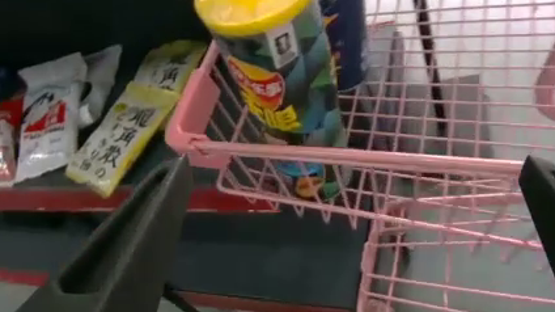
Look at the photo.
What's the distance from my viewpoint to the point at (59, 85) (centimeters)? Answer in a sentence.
Along the camera's viewing axis, the point at (59, 85) is 80.7 centimeters out.
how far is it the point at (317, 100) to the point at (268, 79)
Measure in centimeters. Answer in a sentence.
In the real scene, the point at (317, 100) and the point at (268, 79) are separated by 4.5 centimeters, point to point.
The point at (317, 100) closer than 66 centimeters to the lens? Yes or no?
yes
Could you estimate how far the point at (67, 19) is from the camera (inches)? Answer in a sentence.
The range from the camera to the point at (67, 19) is 33.0 inches.
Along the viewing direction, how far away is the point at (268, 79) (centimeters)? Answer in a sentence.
The camera sees the point at (268, 79) at a depth of 26.2 centimeters.
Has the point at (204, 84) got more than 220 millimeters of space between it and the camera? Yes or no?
yes
